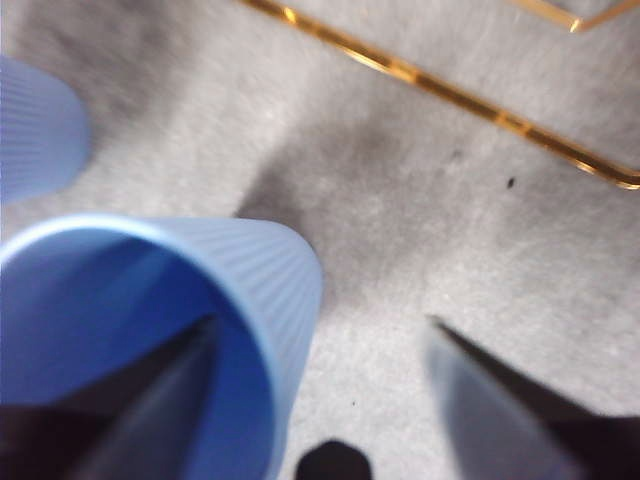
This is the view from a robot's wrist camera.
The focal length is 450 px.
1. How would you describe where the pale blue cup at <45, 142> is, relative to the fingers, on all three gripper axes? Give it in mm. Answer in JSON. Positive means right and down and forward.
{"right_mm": -112, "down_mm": -43, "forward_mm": 67}
